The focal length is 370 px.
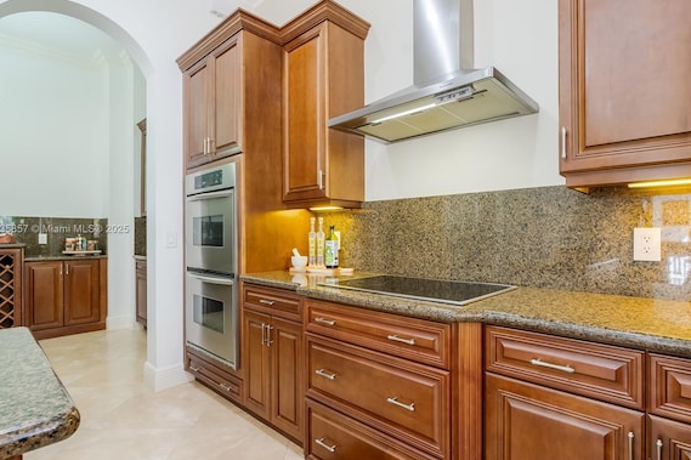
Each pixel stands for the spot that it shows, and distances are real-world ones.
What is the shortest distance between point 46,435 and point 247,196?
2.01 meters

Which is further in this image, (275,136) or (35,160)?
(35,160)

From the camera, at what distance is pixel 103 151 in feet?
16.6

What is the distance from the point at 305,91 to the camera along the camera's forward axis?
242cm

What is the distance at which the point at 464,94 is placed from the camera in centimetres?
153

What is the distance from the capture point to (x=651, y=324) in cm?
103

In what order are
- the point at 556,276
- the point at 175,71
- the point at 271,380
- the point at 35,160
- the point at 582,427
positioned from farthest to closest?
the point at 35,160, the point at 175,71, the point at 271,380, the point at 556,276, the point at 582,427

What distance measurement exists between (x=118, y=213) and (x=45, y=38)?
6.92ft

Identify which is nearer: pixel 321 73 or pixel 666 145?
pixel 666 145

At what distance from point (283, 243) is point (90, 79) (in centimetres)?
427

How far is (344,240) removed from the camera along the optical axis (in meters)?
2.59

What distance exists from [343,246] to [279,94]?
3.79 feet

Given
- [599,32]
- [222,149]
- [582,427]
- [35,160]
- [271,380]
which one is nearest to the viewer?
[582,427]

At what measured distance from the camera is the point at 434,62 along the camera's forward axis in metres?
1.86

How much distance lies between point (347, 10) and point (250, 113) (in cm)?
90

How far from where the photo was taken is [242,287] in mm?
2378

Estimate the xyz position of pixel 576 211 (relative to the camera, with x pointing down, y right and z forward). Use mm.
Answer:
(-80, 1017, 1589)

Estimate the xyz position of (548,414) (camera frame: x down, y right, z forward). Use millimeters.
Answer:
(566, 623, 1111)

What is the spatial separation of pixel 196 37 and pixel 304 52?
133 cm

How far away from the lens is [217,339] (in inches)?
101

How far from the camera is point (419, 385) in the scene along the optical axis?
1.36 meters

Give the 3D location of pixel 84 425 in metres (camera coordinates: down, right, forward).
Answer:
(1.20, -1.60, 2.36)
